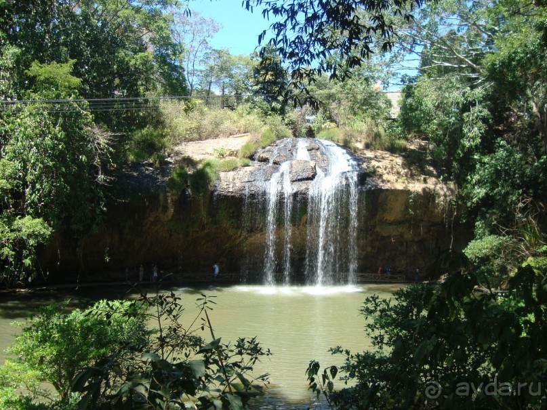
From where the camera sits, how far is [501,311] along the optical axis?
2.15 meters

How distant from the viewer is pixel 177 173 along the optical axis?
1906 centimetres

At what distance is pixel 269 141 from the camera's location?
882 inches

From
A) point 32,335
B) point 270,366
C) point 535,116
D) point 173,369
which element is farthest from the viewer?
point 535,116

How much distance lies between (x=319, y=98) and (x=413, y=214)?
30.8 ft

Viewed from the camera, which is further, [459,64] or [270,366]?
[459,64]

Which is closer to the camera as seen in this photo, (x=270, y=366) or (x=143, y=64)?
(x=270, y=366)

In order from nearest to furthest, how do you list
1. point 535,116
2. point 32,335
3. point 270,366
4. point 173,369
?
point 173,369
point 32,335
point 270,366
point 535,116

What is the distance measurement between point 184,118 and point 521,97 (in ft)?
47.1

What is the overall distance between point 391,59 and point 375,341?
1884 centimetres

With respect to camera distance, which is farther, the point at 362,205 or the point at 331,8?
the point at 362,205

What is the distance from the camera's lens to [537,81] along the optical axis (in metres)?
15.8

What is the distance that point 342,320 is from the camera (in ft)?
42.3

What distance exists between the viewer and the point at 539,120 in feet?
59.8

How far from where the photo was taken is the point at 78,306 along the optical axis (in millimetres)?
14266

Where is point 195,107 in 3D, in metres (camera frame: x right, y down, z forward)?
(-3.95, -4.95, 25.17)

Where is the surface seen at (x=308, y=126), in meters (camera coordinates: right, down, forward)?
(1.83, -4.17, 26.33)

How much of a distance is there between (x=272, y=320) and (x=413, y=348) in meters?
10.6

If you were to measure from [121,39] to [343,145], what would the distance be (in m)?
10.6

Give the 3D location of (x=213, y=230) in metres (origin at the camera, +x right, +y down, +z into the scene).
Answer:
(-2.37, 1.02, 19.73)

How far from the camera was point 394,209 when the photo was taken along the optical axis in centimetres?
1991

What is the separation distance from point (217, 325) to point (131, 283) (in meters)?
9.06

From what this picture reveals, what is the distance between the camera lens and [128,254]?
19.6m
